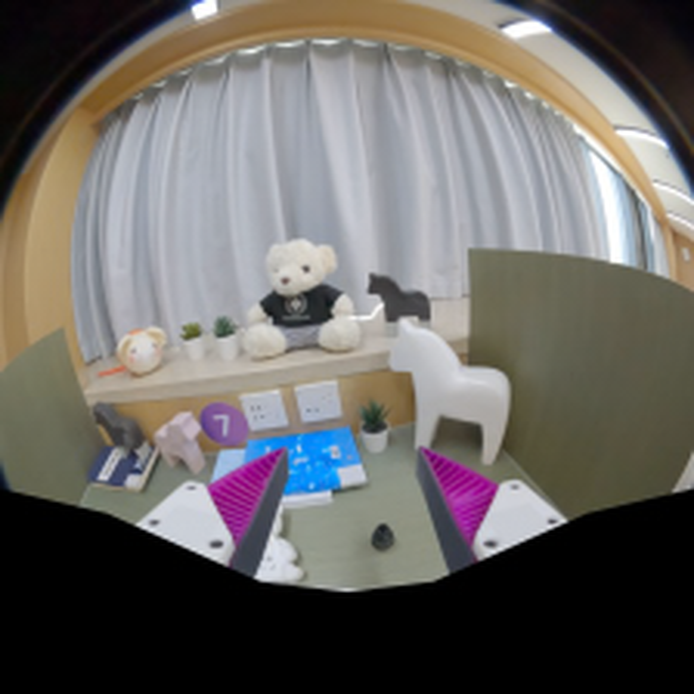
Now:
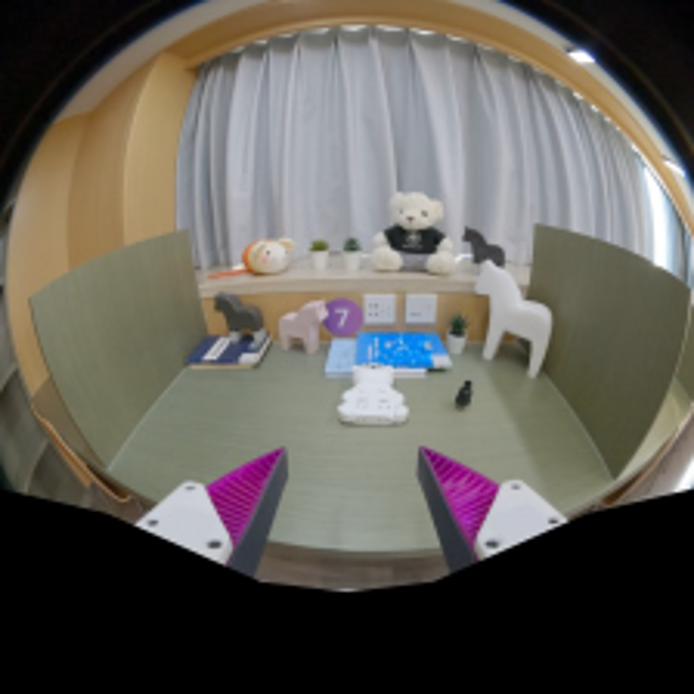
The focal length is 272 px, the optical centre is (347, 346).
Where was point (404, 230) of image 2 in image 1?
[283, 297]
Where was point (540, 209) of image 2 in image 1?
[472, 226]
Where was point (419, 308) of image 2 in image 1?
[316, 402]
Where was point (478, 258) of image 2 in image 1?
[392, 315]
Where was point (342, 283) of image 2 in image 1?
[211, 384]
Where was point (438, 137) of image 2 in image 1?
[334, 162]
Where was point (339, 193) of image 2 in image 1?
[225, 253]
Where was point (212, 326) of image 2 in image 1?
[105, 435]
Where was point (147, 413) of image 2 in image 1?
hidden
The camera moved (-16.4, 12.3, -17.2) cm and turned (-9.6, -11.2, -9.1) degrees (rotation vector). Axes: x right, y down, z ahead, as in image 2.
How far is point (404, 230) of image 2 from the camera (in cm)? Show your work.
Match in image 1: (283, 297)
Lens distortion: too large to triangulate
Depth ~ 72.6 cm
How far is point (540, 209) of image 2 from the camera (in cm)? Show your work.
Match in image 1: (472, 226)
Lens distortion: too large to triangulate
Depth ~ 91.6 cm
